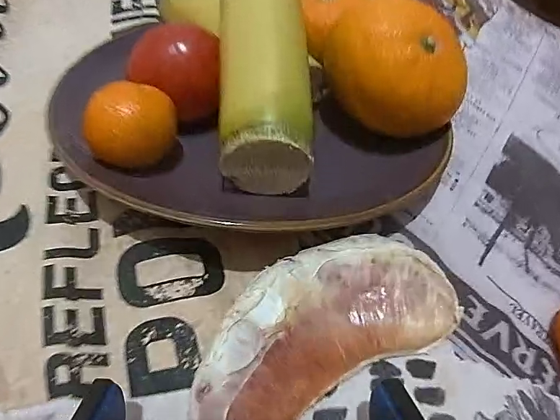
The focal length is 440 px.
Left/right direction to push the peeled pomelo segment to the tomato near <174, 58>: left.
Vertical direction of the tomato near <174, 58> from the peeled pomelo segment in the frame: up
